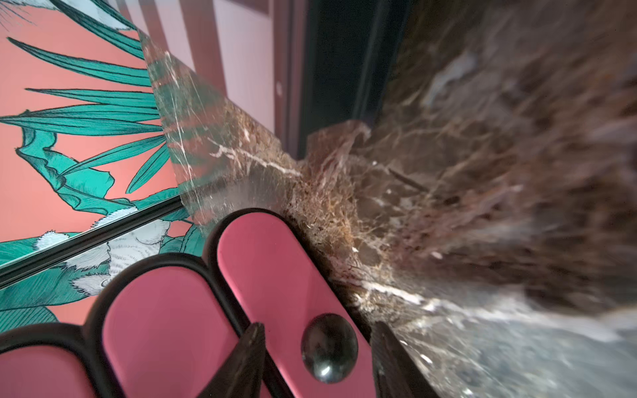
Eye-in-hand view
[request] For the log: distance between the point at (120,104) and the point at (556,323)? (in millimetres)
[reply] 526 mm.
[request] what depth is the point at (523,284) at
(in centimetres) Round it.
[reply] 7 cm.
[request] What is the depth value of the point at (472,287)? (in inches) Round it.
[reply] 3 in.
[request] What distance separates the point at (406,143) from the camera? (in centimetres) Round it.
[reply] 8 cm.
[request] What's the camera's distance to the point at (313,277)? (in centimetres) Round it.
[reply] 15 cm.
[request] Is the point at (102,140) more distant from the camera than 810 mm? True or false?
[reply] False.
